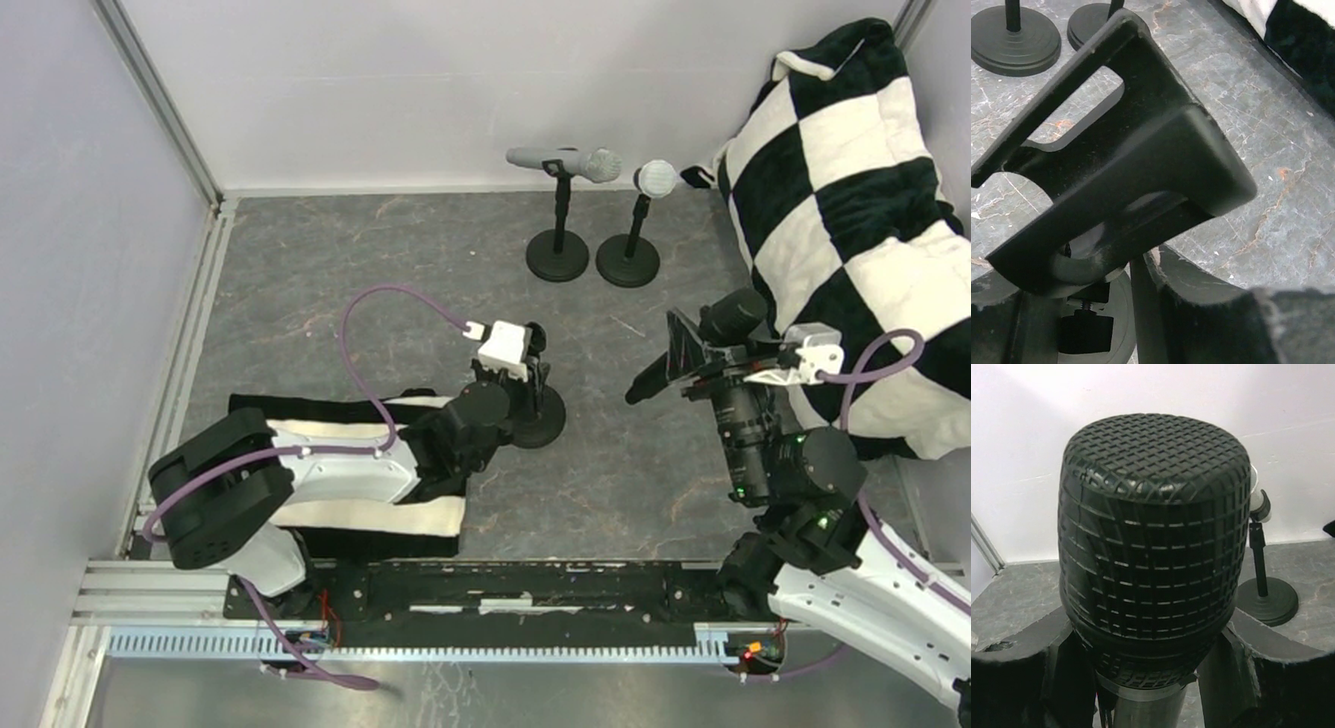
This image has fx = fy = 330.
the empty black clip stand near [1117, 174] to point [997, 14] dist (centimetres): 40.2
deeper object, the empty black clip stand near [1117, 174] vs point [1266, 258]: point [1266, 258]
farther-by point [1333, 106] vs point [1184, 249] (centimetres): 14.8
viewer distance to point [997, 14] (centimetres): 36.7
